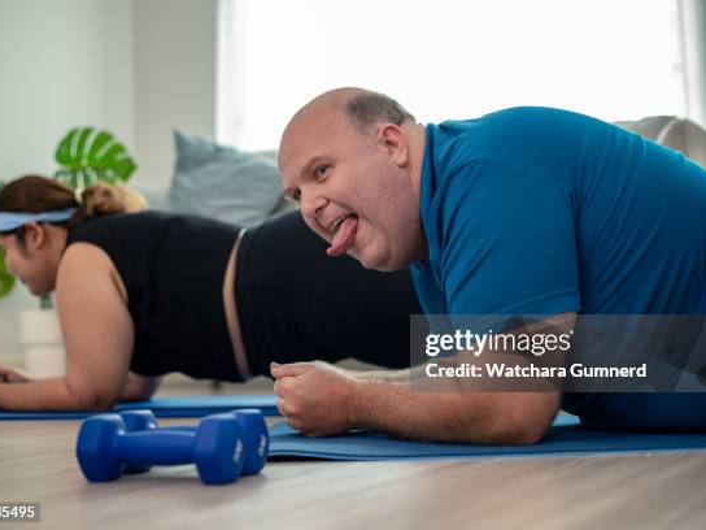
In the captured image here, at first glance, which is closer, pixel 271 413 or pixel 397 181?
pixel 397 181

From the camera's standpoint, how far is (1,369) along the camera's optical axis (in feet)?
9.10

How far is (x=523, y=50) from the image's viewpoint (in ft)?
16.2

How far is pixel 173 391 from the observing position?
3.95 metres

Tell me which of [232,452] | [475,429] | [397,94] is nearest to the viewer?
[232,452]

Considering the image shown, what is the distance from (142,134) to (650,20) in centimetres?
274

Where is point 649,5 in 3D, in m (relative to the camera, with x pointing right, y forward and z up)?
(1.37, 4.70, 1.19)

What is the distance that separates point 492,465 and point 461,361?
15 centimetres

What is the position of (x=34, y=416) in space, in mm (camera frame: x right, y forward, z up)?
(-775, 2460, -368)

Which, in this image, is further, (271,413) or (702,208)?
(271,413)

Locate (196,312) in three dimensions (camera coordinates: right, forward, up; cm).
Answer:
(-36, 236, -11)

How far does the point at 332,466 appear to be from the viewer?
129 cm

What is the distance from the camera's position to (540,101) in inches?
191

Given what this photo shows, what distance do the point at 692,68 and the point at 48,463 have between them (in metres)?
3.84

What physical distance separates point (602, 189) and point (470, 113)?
3666 millimetres

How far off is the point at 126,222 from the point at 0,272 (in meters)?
2.35

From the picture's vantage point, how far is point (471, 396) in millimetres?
1335

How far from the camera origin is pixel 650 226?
1.40 metres

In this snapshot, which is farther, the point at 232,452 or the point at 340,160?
the point at 340,160

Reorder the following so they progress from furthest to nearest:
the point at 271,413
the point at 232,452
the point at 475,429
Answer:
the point at 271,413 → the point at 475,429 → the point at 232,452

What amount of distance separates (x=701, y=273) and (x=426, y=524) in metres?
0.70

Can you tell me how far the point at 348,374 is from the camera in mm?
1512

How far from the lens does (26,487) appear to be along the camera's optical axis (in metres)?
1.26
